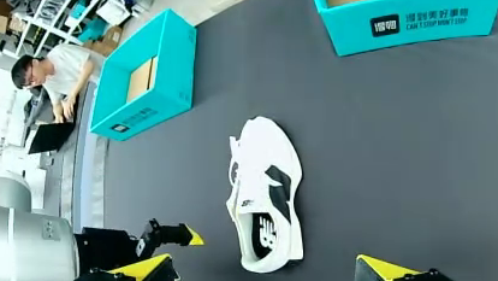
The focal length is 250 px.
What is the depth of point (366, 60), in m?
0.451
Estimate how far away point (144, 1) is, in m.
2.553
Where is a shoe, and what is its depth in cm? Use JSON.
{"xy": [265, 189], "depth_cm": 41.5}
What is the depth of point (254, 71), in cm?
57.3
